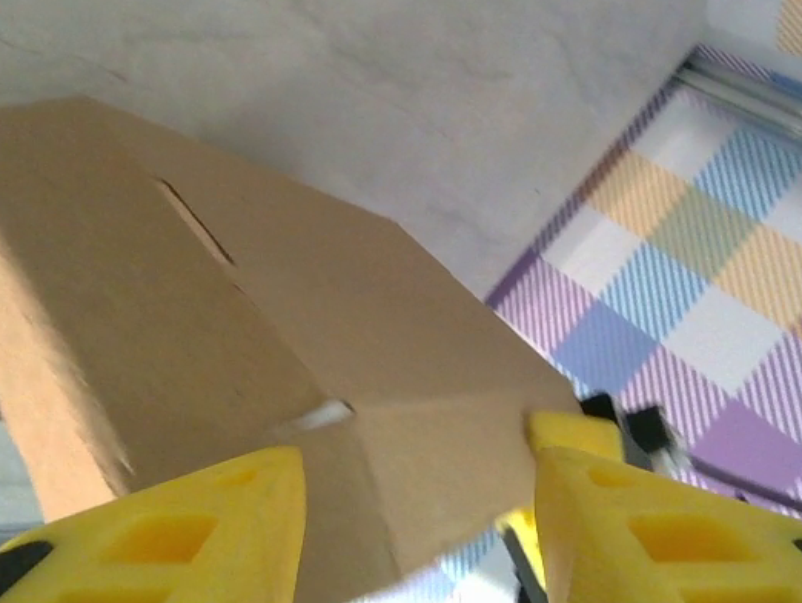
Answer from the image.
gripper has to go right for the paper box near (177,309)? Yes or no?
No

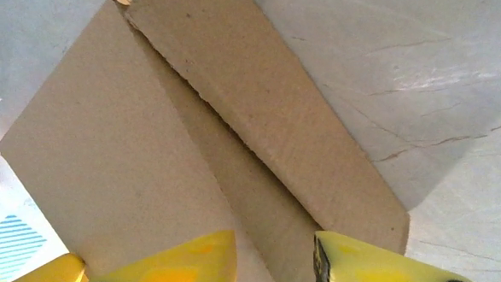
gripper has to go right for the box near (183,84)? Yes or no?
No

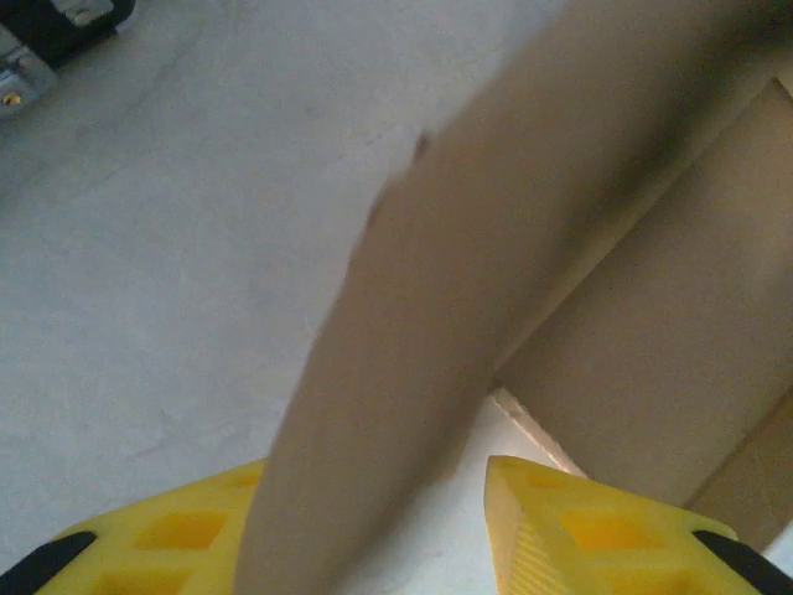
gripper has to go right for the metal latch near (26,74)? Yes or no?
No

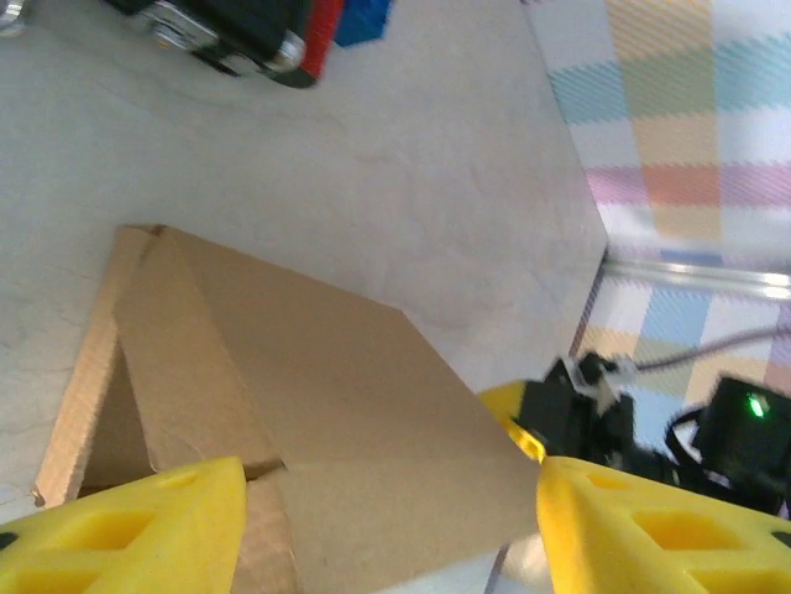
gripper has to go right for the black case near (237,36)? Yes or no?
No

